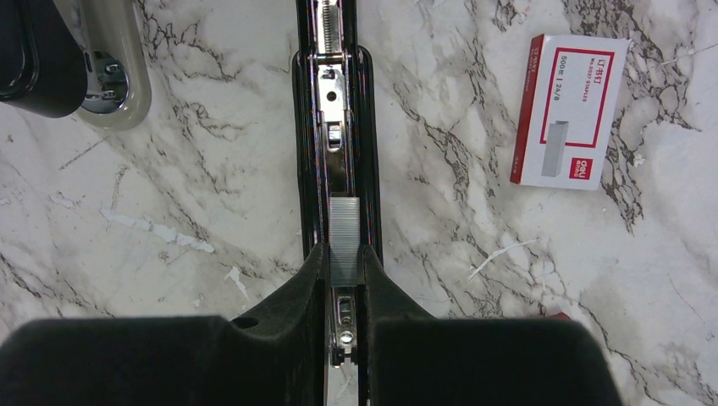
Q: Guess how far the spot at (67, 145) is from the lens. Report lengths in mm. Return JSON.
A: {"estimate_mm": 183}
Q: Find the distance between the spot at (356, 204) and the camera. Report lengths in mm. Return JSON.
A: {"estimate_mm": 146}
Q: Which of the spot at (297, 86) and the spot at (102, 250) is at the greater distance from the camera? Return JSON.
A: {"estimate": "spot at (102, 250)"}
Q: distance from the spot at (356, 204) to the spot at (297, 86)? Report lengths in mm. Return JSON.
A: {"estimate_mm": 61}
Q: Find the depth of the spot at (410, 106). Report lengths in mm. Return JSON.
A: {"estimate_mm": 178}
